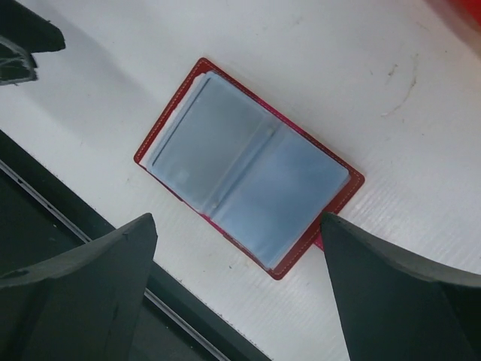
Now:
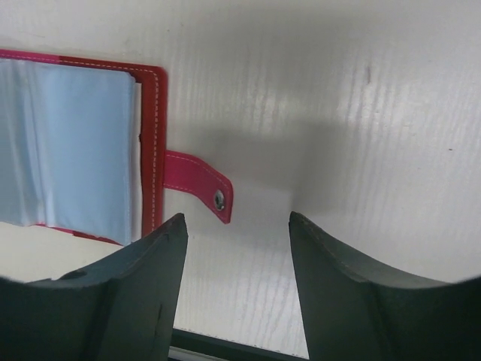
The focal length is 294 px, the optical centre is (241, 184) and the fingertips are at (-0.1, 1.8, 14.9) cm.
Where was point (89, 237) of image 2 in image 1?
[234, 243]
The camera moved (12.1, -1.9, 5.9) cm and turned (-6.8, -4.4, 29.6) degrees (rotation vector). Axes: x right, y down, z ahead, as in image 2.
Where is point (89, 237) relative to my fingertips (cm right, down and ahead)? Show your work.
Same point in image 1: (234, 243)
Lens distortion: small
With the camera's turn undone = (234, 243) rotated by (6.8, 4.4, -29.6) degrees = (277, 199)
Parallax in x = 277 − 89 = 188 px
Pixels from centre = 277 − 241 = 36 px
Depth = (focal length × move right − pixels from centre × move ahead) / parallax = (294 × 12.1 − 36 × 5.9) / 188 = (3557.4 − 212.4) / 188 = 3345 / 188 = 17.8 cm
Right of the camera = (x − centre x) × depth / focal length = (89 − 241) × 17.8 / 294 = -9.2 cm
Down from the camera = (y − centre y) × depth / focal length = (237 − 184) × 17.8 / 294 = 3.2 cm
From the fingertips = (right, down, depth) − fingertips = (-9.2, 3.2, 17.8) − (-0.1, 1.8, 14.9) = (-9.1, 1.4, 2.9) cm
Would closing now pinch that exact spot? no
